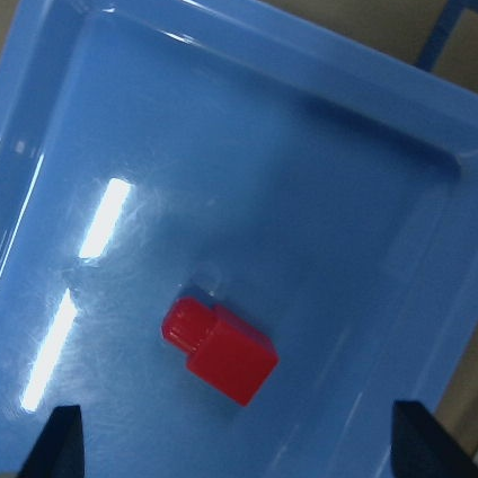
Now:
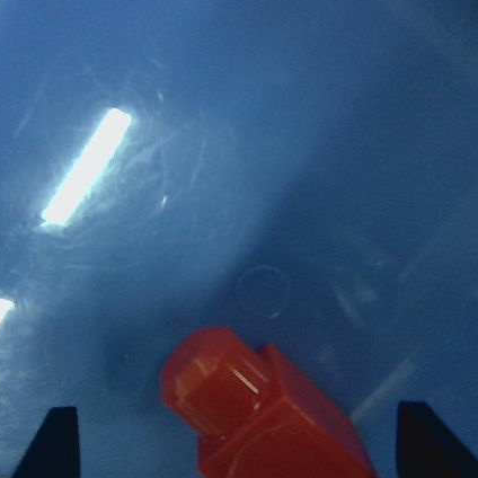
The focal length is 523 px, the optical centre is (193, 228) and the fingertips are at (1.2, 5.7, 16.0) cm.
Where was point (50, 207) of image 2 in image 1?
[88, 252]
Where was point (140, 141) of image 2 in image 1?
[127, 210]
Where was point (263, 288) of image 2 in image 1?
[208, 275]
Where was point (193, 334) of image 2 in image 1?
[175, 305]
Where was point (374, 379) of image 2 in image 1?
[284, 308]
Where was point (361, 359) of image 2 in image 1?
[271, 302]
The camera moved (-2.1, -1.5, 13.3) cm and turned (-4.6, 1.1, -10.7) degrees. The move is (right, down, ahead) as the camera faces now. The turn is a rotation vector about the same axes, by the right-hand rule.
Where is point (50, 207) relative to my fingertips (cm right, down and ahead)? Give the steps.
Match in image 1: (88, 252)
Lens distortion: small
Without the rotation = (88, 252) rotated by (4.6, -1.1, 10.7) degrees = (79, 189)
Parallax in x = 79 − 50 = 29 px
Pixels from centre = 79 − 193 = -114 px
Depth = (focal length × move right − pixels from centre × move ahead) ÷ parallax = (523 × (-2.1) − (-114) × 13.3) ÷ 29 = (-1098.3 − (-1516.2)) ÷ 29 = 417.9 ÷ 29 = 14.4 cm
Right of the camera = (x − centre x) × depth ÷ focal length = (50 − 193) × 14.4 ÷ 523 = -3.9 cm
Down from the camera = (y − centre y) × depth ÷ focal length = (207 − 228) × 14.4 ÷ 523 = -0.6 cm
From the fingertips = (right, down, depth) − fingertips = (-3.9, -0.6, 14.4) − (1.2, 5.7, 16.0) = (-5.1, -6.3, -1.6) cm
Would the fingertips close on that exact spot? no
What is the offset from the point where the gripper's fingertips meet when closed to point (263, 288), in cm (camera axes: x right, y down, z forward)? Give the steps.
Match in image 1: (208, 275)
Lens distortion: small
Without the rotation = (208, 275) rotated by (4.6, -1.1, 10.7) degrees = (193, 234)
Parallax in x = 193 − 263 = -70 px
Pixels from centre = 193 − 193 = 0 px
Depth = (focal length × move right − pixels from centre × move ahead) ÷ parallax = (523 × (-2.1) − 0 × 13.3) ÷ (-70) = (-1098.3 − 0) ÷ (-70) = -1098.3 ÷ (-70) = 15.7 cm
Right of the camera = (x − centre x) × depth ÷ focal length = (263 − 193) × 15.7 ÷ 523 = 2.1 cm
Down from the camera = (y − centre y) × depth ÷ focal length = (288 − 228) × 15.7 ÷ 523 = 1.8 cm
From the fingertips = (right, down, depth) − fingertips = (2.1, 1.8, 15.7) − (1.2, 5.7, 16.0) = (0.9, -3.9, -0.3) cm
Would the fingertips close on that exact spot? no
